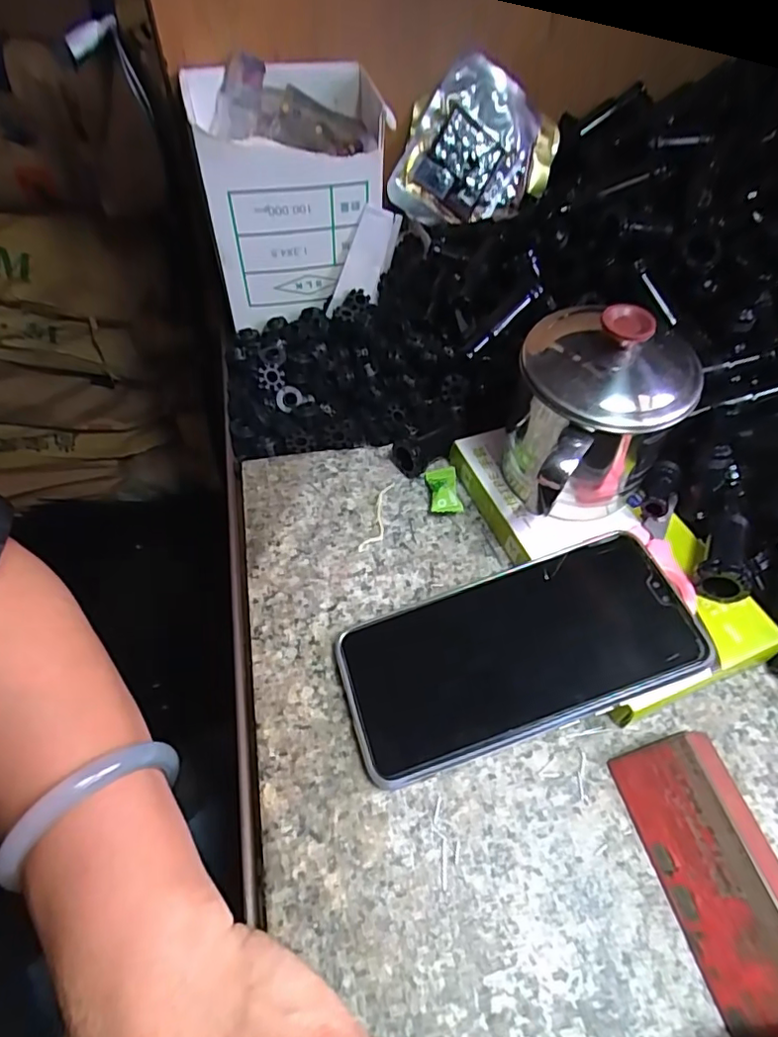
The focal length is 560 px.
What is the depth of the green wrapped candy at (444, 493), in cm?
33.7
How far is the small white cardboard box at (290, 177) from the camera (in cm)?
40.6
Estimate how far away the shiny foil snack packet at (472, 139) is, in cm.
42.0
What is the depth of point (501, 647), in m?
0.255
